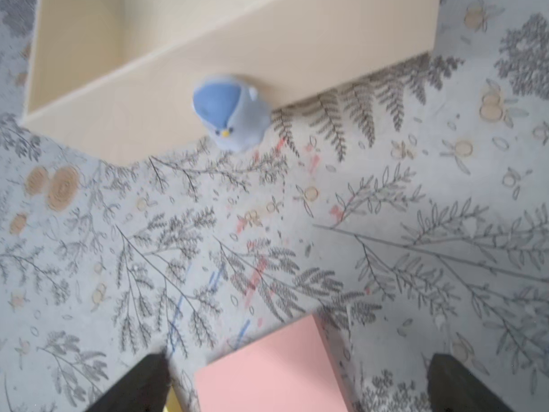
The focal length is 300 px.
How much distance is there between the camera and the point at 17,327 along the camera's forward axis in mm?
260

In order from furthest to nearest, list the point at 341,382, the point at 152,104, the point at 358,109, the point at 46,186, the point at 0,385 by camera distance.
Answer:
the point at 46,186
the point at 0,385
the point at 358,109
the point at 341,382
the point at 152,104

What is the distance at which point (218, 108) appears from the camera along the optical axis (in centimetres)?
11.5

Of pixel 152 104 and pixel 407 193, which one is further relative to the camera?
pixel 407 193

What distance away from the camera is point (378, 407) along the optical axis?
146mm

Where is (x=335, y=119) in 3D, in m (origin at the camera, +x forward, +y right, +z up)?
(0.194, 0.040, 0.053)

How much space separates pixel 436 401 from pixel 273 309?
102 mm

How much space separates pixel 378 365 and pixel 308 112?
14.7 centimetres

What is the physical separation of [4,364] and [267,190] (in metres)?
0.25

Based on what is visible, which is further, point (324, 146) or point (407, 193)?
point (324, 146)

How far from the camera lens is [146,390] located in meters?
0.09

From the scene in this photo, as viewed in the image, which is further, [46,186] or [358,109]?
[46,186]

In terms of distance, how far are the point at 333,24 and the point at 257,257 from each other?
0.422 ft

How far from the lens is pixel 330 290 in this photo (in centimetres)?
16.9

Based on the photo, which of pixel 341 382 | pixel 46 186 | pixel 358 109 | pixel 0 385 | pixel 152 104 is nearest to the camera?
pixel 152 104

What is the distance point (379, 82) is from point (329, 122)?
0.04 metres

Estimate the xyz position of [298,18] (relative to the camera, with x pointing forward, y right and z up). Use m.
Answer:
(0.102, 0.009, 0.060)

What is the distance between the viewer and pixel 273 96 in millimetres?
138

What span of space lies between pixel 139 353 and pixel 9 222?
198 mm

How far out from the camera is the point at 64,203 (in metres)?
0.28

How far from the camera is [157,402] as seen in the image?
9.4cm

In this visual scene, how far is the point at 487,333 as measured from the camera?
0.441 feet

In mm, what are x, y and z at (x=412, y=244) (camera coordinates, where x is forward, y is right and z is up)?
(157, 74, -19)
